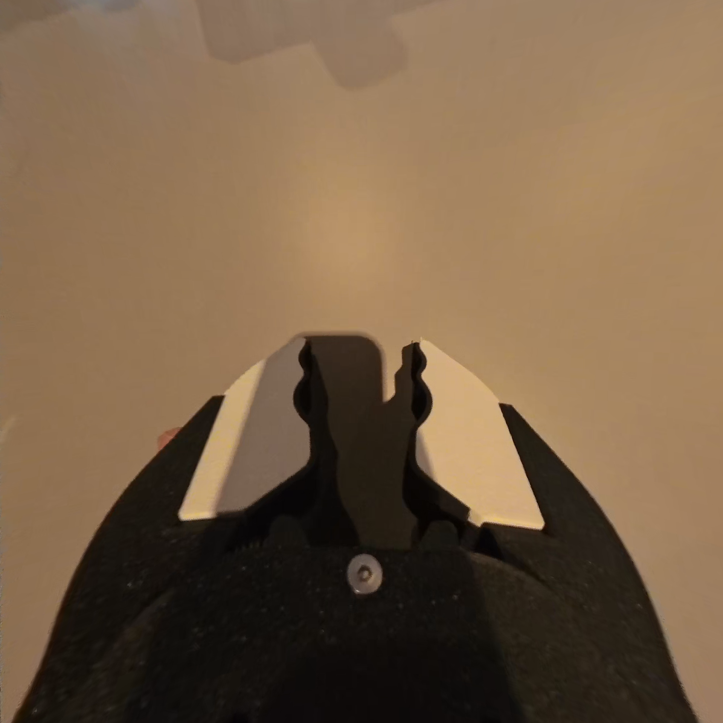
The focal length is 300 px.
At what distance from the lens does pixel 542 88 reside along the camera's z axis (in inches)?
6.85

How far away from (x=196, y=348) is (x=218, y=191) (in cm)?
9.3

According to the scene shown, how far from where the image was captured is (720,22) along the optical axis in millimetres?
175

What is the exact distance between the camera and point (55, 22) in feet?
0.694

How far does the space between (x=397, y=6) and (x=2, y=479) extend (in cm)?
34.9

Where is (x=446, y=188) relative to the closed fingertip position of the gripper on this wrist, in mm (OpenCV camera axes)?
(46, -87, 21)

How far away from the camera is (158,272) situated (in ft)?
0.545

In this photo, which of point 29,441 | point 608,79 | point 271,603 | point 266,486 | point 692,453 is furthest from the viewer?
point 608,79

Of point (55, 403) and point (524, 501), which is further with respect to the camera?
point (55, 403)

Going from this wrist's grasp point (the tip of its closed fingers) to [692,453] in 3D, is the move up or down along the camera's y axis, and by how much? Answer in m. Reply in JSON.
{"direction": "down", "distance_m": 0.048}

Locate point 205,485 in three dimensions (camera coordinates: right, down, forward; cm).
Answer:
(-3.4, 2.7, 6.7)

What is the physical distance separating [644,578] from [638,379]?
0.268 ft

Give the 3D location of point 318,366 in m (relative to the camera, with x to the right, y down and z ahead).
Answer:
(-0.021, 0.002, 0.150)

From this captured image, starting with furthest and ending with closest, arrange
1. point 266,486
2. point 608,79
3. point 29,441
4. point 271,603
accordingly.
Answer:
1. point 608,79
2. point 29,441
3. point 266,486
4. point 271,603

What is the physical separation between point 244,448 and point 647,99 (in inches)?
10.52

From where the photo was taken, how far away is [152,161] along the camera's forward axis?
0.182m

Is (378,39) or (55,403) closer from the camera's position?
(55,403)

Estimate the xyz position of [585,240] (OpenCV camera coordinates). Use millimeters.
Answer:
(113, -62, 154)

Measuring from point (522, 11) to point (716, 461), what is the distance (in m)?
0.269

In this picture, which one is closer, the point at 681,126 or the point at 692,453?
the point at 692,453

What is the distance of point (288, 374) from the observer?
10.2 cm

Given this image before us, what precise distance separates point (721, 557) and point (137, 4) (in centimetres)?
45.1

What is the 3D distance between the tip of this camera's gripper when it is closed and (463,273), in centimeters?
6.4

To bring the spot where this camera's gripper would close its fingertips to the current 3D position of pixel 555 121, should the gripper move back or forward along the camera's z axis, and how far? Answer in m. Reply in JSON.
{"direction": "forward", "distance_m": 0.024}

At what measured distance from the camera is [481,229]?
0.522ft

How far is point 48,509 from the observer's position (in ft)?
0.469

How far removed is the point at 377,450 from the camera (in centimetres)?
14.0
